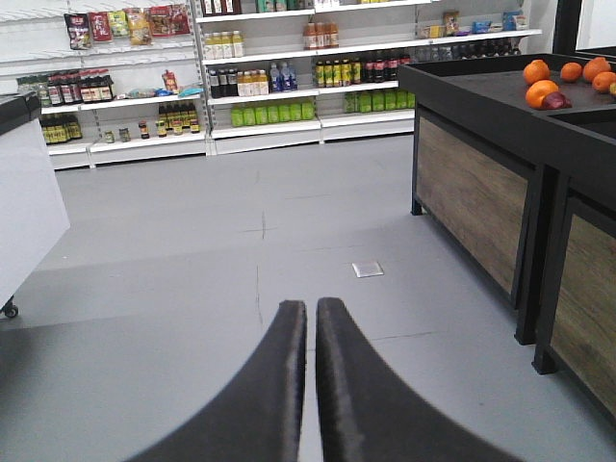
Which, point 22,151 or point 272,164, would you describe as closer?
point 22,151

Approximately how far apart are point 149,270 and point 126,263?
6.48 inches

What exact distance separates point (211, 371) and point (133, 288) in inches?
27.84

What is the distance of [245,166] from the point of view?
358.9 cm

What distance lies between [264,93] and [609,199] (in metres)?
3.17

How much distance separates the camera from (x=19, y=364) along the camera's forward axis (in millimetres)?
1647

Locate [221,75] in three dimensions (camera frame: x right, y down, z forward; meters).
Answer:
(-0.688, -1.146, 3.895)

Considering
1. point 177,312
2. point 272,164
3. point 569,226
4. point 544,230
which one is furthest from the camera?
point 272,164

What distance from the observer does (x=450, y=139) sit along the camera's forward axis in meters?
1.90

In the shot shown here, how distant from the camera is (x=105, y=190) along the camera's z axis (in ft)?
10.91

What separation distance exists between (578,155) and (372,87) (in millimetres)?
3041

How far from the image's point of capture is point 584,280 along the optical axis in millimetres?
1149

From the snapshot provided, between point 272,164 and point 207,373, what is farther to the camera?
point 272,164

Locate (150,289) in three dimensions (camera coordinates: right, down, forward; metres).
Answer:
(-0.663, 0.312, 2.041)

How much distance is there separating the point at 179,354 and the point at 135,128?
9.635 feet

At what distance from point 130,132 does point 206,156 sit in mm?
725

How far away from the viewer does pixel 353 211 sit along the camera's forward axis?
8.697 feet

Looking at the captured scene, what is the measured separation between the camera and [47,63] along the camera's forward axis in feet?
12.86

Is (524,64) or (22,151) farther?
(524,64)

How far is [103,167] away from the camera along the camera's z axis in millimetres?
3850

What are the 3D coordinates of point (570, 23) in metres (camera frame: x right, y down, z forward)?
(1.209, -0.884, 2.201)

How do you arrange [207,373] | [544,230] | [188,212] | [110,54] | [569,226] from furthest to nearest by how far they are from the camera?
[110,54], [188,212], [207,373], [544,230], [569,226]

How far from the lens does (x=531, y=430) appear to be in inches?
48.12
